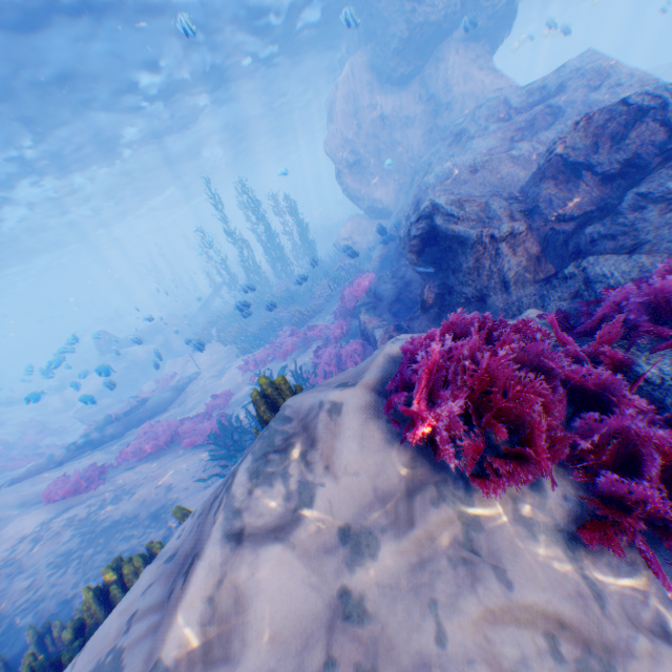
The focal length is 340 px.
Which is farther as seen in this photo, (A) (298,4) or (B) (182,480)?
(A) (298,4)

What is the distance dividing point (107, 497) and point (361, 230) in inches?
649

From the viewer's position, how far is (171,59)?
1461 centimetres

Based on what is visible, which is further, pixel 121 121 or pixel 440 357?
pixel 121 121

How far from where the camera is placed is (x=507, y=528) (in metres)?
2.20

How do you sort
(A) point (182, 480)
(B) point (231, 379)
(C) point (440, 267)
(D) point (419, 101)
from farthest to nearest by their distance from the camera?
(D) point (419, 101)
(B) point (231, 379)
(A) point (182, 480)
(C) point (440, 267)

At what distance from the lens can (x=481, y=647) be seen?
1.78 metres

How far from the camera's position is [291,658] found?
173 cm

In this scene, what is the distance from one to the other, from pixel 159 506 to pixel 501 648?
28.0 feet

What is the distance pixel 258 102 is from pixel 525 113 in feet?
66.8

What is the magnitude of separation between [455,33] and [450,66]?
150 centimetres

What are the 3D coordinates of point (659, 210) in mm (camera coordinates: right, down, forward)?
(4195, -1625, 4352)

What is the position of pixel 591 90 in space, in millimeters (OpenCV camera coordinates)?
(7027, -6738, 9234)

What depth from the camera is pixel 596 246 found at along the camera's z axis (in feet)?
16.2

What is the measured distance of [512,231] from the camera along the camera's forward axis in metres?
5.19

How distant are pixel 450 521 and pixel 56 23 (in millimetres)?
16337

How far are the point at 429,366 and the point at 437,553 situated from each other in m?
1.15

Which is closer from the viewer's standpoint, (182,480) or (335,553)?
(335,553)

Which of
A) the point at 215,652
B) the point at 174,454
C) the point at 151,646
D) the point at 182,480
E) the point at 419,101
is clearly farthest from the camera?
the point at 419,101

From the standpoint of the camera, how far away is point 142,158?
23844mm

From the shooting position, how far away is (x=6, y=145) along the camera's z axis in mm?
14977

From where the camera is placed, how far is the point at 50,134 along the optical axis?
15805 millimetres

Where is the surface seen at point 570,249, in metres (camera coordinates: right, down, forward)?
(3.79, -1.40, 5.42)
